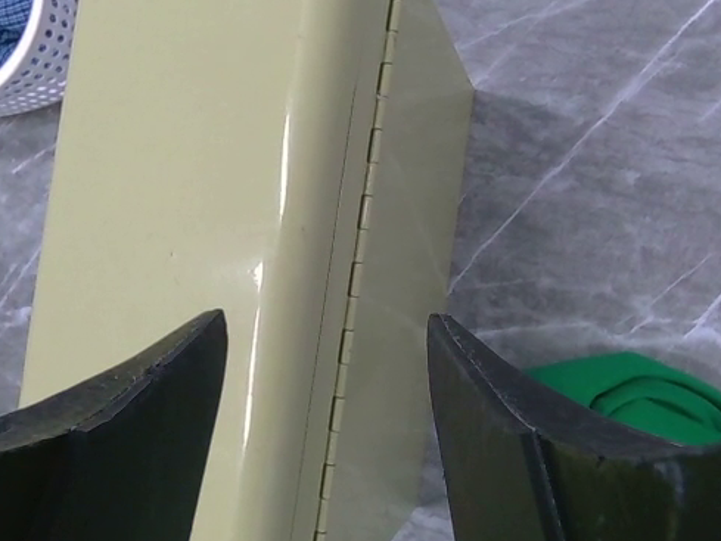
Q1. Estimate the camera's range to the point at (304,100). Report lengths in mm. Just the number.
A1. 197

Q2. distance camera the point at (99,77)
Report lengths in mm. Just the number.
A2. 244

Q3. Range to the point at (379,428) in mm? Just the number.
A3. 272

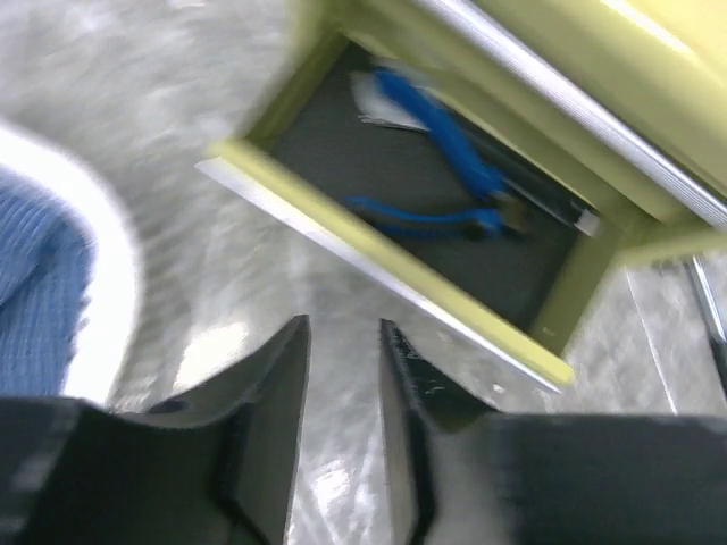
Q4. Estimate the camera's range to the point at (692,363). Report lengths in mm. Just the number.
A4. 360

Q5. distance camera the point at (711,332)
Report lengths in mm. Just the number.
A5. 368

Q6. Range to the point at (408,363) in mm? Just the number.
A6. 101

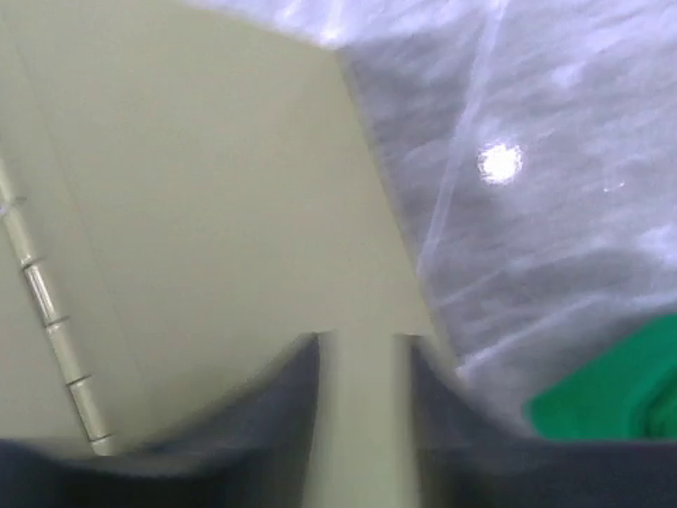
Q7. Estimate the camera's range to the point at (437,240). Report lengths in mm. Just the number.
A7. 253

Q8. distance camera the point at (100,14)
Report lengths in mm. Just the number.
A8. 148

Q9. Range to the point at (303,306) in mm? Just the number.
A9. 174

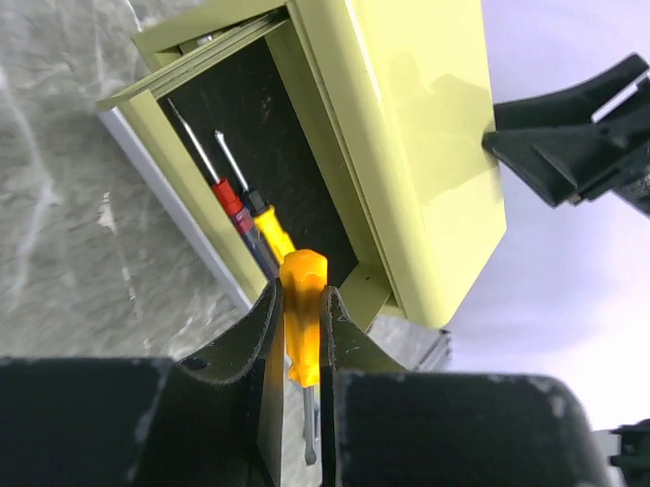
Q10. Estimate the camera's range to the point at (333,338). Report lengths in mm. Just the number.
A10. 92

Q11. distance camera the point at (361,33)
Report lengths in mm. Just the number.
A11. 193

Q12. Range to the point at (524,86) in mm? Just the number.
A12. 650

